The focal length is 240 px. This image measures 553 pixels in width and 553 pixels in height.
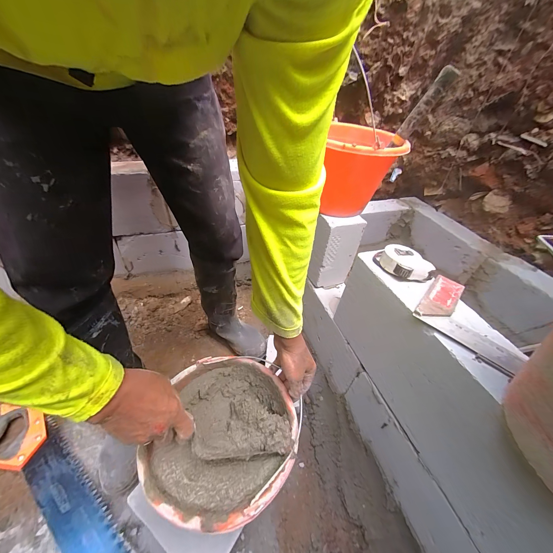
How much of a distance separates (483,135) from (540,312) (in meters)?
0.644

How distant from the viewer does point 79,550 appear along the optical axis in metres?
0.420

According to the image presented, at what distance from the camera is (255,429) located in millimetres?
407

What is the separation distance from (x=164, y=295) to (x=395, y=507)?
883 millimetres

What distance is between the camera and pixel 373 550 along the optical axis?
1.527 feet

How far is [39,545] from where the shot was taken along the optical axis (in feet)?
1.459

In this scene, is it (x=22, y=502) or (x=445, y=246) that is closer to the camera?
(x=22, y=502)

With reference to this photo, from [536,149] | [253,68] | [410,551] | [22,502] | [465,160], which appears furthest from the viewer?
[465,160]

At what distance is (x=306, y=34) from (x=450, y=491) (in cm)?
55.8

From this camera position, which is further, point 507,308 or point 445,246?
point 445,246

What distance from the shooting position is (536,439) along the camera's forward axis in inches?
8.46

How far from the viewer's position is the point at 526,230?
2.807 feet

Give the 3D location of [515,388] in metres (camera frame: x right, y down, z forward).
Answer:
(0.238, 0.111, 0.240)

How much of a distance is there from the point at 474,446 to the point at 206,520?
35.9 cm

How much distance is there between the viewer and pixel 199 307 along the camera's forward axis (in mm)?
924

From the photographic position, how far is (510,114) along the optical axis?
31.56 inches

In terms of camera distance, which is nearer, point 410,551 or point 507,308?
point 410,551

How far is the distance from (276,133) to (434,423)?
17.47 inches

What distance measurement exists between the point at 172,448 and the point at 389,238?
1.175 metres

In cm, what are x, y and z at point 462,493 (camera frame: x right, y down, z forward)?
(25.6, 29.9, 33.2)

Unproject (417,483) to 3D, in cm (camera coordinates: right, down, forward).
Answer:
(23.9, 35.1, 41.0)

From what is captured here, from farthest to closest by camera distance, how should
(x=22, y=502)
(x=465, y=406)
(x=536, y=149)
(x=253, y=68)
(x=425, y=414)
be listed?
(x=536, y=149)
(x=22, y=502)
(x=425, y=414)
(x=465, y=406)
(x=253, y=68)

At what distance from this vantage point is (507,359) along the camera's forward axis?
0.304 m
